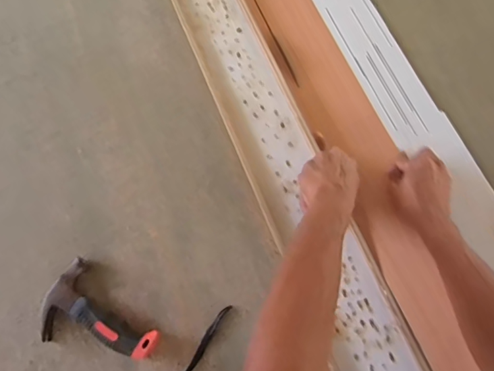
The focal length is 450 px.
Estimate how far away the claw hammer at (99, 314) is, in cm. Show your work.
Opposite edges: (60, 275), (144, 359)
Real size across the view ≈ 15.8 cm
Apparent size = √((144 - 60)² + (359 - 275)²) = 119 px
Depth = focal length × real size / apparent size = 450 × 15.8 / 119 = 59.7 cm
